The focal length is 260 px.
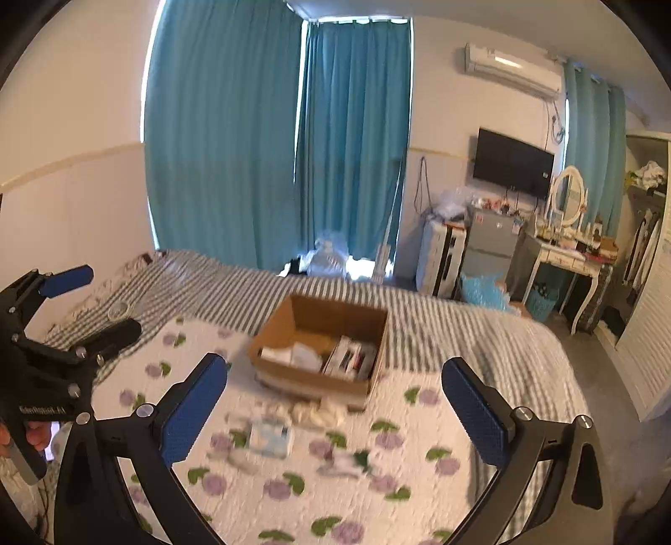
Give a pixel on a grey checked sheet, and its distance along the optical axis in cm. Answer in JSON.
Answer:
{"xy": [482, 336], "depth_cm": 58.6}

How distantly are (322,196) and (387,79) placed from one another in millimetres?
1247

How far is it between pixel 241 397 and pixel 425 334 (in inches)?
17.28

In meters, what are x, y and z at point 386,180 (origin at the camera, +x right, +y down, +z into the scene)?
(0.437, -0.865, 2.081)

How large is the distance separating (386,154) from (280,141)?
88.8cm

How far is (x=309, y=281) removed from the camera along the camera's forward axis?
76.7 cm

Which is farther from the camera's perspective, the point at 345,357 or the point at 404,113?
the point at 404,113

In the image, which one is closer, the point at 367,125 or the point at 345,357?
the point at 345,357

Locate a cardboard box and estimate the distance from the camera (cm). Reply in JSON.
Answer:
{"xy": [315, 382], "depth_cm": 40.0}

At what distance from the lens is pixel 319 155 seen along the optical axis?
209.4cm

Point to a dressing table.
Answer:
(562,252)

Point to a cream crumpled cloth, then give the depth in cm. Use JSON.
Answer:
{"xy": [321, 413], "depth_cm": 39.9}

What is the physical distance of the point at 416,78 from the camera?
5.082 feet

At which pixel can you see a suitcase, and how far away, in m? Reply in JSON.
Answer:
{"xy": [443, 256], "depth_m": 1.736}

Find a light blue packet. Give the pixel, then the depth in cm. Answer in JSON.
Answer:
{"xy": [271, 436], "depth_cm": 36.1}

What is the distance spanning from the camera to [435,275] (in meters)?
1.817

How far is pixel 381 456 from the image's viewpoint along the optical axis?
0.353 m

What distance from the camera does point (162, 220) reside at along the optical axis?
3.109 ft

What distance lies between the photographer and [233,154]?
1299mm

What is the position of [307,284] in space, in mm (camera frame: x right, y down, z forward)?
(-81, 9, 756)

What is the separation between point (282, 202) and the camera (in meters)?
1.988

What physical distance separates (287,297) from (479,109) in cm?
211.6

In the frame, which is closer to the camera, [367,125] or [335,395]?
[335,395]
